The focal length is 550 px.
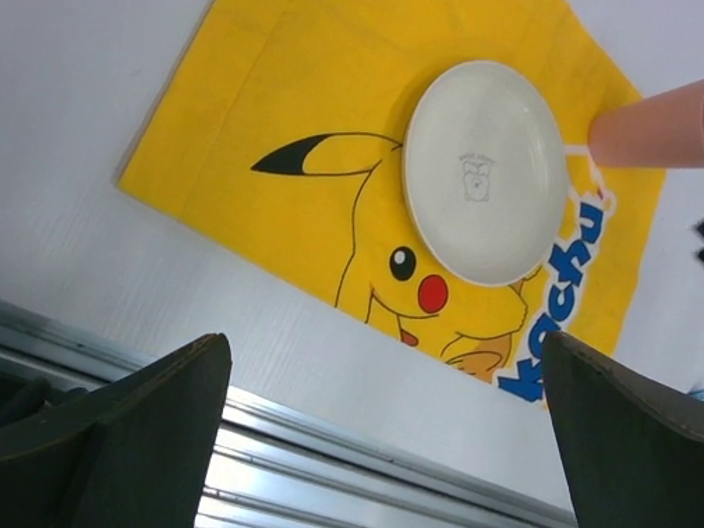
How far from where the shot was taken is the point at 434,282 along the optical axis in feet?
1.58

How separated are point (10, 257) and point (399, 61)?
0.32 meters

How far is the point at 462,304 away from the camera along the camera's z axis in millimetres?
500

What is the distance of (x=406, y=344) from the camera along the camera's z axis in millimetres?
471

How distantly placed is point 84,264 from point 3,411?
132 millimetres

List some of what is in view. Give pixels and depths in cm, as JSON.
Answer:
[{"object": "pink cup", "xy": [667, 127], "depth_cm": 50.3}]

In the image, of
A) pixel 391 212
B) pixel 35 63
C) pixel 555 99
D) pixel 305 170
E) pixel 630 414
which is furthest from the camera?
pixel 555 99

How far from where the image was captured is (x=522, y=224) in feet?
1.73

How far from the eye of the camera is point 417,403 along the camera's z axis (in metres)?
0.48

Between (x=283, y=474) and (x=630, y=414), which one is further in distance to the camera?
(x=283, y=474)

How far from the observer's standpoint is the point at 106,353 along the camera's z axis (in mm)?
355

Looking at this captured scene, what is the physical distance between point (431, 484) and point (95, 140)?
1.289ft

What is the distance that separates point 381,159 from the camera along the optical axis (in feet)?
1.47

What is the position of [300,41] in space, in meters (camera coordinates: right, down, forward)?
(-0.038, -0.166, 0.409)

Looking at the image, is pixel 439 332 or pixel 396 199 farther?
pixel 439 332

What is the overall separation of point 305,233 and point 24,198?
0.18 metres

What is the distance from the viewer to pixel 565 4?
560mm

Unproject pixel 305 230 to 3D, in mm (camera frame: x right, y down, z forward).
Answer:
(-34, -25, 417)
